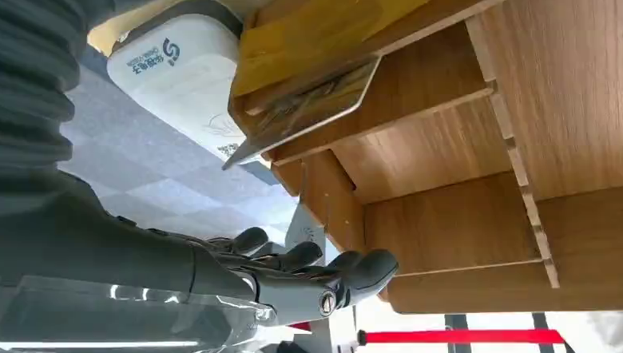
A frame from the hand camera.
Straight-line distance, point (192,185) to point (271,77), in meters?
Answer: 2.259m.
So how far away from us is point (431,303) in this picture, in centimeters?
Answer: 21.6cm.
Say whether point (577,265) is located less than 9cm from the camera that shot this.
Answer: Nope.
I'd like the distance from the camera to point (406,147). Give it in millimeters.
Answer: 200mm.
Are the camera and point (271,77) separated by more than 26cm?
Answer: Nope.
